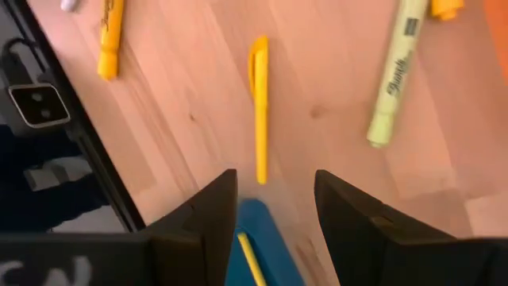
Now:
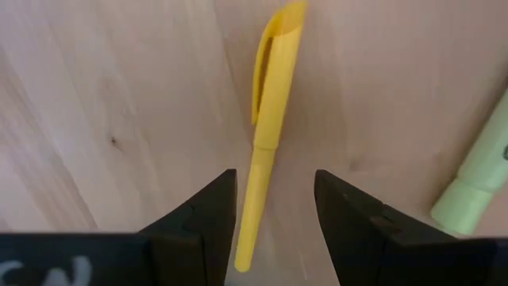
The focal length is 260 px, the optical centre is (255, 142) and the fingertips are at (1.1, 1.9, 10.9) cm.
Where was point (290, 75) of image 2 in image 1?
[266, 69]
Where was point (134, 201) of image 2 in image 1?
[204, 151]
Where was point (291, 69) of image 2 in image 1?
[266, 67]
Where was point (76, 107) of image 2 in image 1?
[175, 103]
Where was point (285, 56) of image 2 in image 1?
[262, 60]
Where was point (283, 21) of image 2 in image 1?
[258, 46]
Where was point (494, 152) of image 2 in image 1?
[384, 90]
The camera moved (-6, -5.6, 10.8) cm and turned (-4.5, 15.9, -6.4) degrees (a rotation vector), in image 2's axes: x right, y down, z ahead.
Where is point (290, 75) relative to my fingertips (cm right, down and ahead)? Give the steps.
Match in image 1: (266, 69)
Lens distortion: small
Without the rotation = (266, 69) rotated by (4.5, -15.9, 6.4) degrees = (202, 42)
Disparity in x = 202 - 290 = -88 px
Pixels from centre = 202 - 255 = -53 px
Depth = (focal length * move right - pixels from centre * move ahead) / disparity = (260 * (-6) - (-53) * 10.8) / (-88) = (-1560 - (-572.4)) / (-88) = -987.6 / (-88) = 11.2 cm
Right of the camera = (x - centre x) * depth / focal length = (290 - 255) * 11.2 / 260 = 1.5 cm
Down from the camera = (y - centre y) * depth / focal length = (75 - 142) * 11.2 / 260 = -2.9 cm
Offset = (right, down, depth) - fingertips = (1.5, -2.9, 11.2) - (1.1, 1.9, 10.9) = (0.4, -4.8, 0.3) cm
Would closing now pinch that exact spot? no
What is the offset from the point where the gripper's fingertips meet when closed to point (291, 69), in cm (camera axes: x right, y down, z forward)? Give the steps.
Match in image 1: (266, 67)
Lens distortion: small
Without the rotation = (266, 67) rotated by (4.5, -15.9, 6.4) degrees = (202, 40)
Disparity in x = 202 - 291 = -89 px
Pixels from centre = 202 - 255 = -53 px
Depth = (focal length * move right - pixels from centre * move ahead) / disparity = (260 * (-6) - (-53) * 10.8) / (-89) = (-1560 - (-572.4)) / (-89) = -987.6 / (-89) = 11.1 cm
Right of the camera = (x - centre x) * depth / focal length = (291 - 255) * 11.1 / 260 = 1.5 cm
Down from the camera = (y - centre y) * depth / focal length = (69 - 142) * 11.1 / 260 = -3.1 cm
Offset = (right, down, depth) - fingertips = (1.5, -3.1, 11.1) - (1.1, 1.9, 10.9) = (0.4, -5.0, 0.2) cm
Would closing now pinch that exact spot? no
